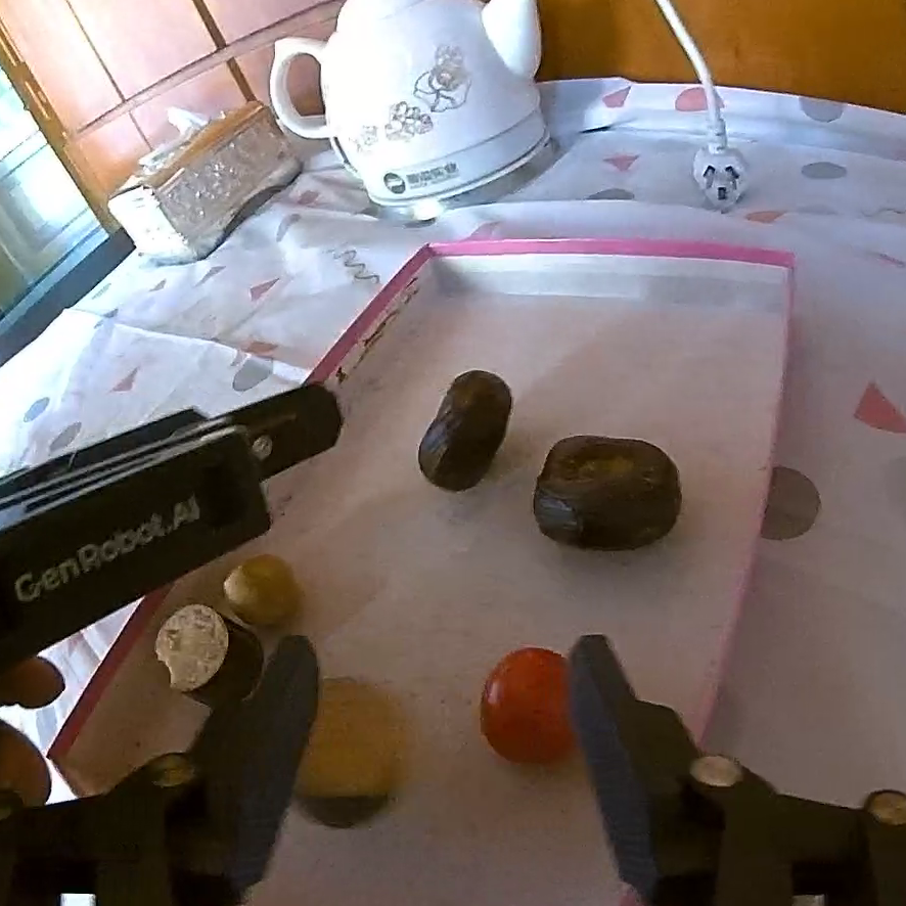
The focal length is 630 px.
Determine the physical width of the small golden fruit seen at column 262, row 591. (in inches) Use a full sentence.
The small golden fruit seen at column 262, row 591 has a width of 1.0 inches.
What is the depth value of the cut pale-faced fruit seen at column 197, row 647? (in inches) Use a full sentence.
Looking through the camera, the cut pale-faced fruit seen at column 197, row 647 is about 7.7 inches away.
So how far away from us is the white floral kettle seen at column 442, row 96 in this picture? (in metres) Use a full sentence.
The white floral kettle seen at column 442, row 96 sits 0.341 metres from the camera.
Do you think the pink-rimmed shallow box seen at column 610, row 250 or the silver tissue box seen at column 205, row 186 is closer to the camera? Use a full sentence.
For the pink-rimmed shallow box seen at column 610, row 250 versus the silver tissue box seen at column 205, row 186, closer to the camera is the pink-rimmed shallow box.
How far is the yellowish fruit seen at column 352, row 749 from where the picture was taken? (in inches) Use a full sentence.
The z-distance from the camera to the yellowish fruit seen at column 352, row 749 is 6.3 inches.
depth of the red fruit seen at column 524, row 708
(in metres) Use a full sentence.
The camera is separated from the red fruit seen at column 524, row 708 by 0.148 metres.
